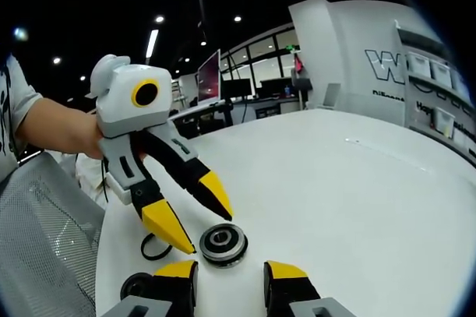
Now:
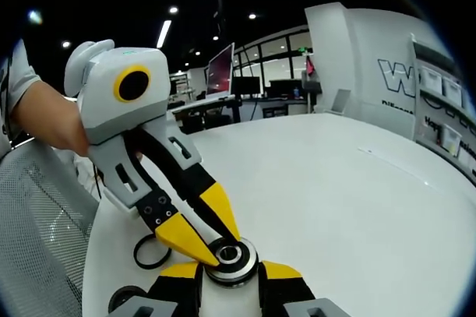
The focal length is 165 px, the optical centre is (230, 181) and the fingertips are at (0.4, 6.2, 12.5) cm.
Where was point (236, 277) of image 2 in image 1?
[227, 256]
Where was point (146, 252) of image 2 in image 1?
[151, 247]
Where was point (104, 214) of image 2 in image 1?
[112, 217]
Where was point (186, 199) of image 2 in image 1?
[186, 187]
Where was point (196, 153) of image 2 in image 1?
[194, 150]
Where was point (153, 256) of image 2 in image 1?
[157, 249]
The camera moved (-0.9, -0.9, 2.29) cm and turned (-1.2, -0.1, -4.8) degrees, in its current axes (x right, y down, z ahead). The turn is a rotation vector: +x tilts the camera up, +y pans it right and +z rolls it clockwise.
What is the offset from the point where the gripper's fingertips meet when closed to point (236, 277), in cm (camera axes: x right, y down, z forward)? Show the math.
Match in image 1: (227, 256)
Lens distortion: too large to triangulate
Estimated depth ≈ 10.0 cm
Right of the camera ≈ 0.4 cm
Down from the camera ≈ 6.6 cm
From the fingertips = (right, down, depth) - fingertips = (0.4, 6.6, 10.0) - (0.4, 6.2, 12.5) = (0.0, 0.4, -2.5) cm
Is that point where the fingertips would close? maybe
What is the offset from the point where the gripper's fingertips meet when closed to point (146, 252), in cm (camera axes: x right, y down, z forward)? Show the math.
Match in image 1: (151, 247)
Lens distortion: too large to triangulate
Estimated depth ≈ 14.0 cm
Right of the camera ≈ -8.6 cm
Down from the camera ≈ 7.3 cm
From the fingertips = (right, down, depth) - fingertips = (-8.6, 7.3, 14.0) - (0.4, 6.2, 12.5) = (-9.0, 1.1, 1.5) cm
Is that point where the fingertips would close? no
